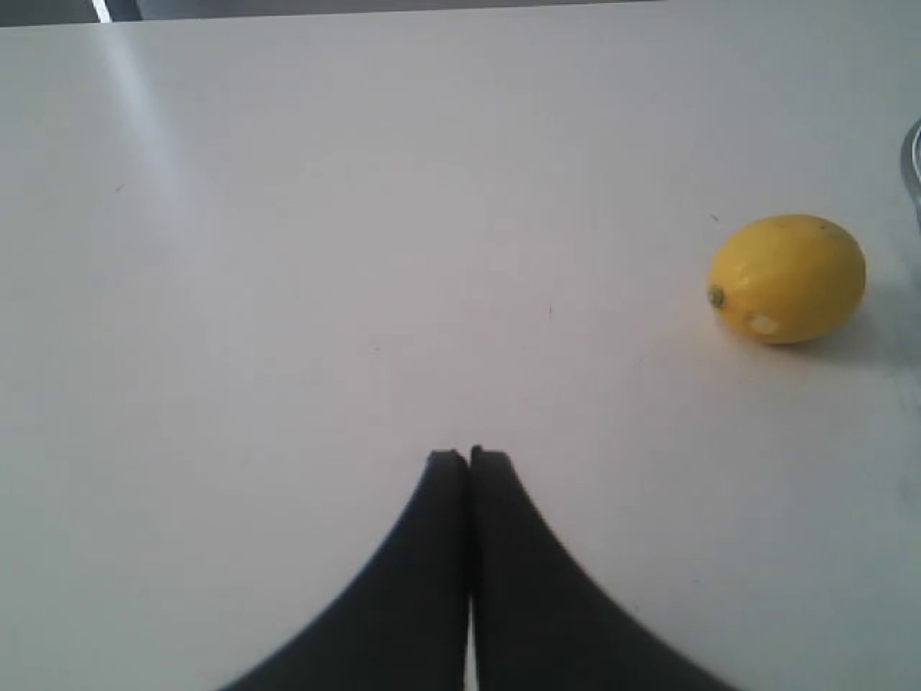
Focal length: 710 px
(1) Could you work out how far sideways the hand has to go to line up with the lemon seen at column 787, row 278? A rough figure will do.
Solution: My estimate is 0.13 m right.
